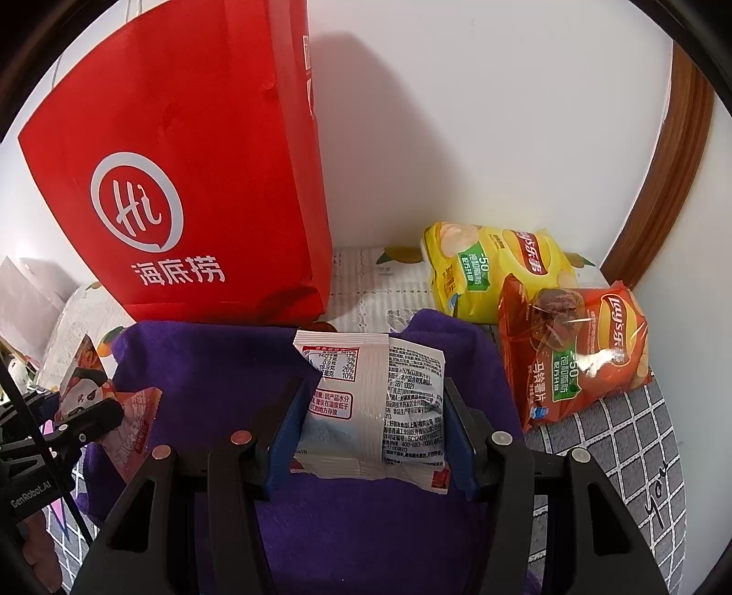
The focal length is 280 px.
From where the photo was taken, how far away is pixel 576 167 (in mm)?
237

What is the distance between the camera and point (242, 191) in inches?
5.19

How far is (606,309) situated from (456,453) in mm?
203

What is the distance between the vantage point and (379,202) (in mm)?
280

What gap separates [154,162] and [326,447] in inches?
6.50

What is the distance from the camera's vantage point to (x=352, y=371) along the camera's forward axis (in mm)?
101

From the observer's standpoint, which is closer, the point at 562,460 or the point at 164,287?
the point at 562,460

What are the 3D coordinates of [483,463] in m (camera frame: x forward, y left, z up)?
(0.067, -0.032, -0.043)

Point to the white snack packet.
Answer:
(375, 402)

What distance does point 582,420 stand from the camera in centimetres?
18.2

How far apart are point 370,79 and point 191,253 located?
0.198 m

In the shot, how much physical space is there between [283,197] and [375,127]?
137 mm

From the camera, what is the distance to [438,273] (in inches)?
9.83

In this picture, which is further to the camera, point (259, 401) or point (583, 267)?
point (583, 267)

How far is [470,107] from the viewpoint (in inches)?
7.79

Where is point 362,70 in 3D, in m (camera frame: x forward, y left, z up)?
(0.170, 0.007, 0.200)

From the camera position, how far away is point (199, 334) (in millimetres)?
207

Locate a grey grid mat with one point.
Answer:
(617, 448)

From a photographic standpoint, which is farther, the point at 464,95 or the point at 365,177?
the point at 365,177
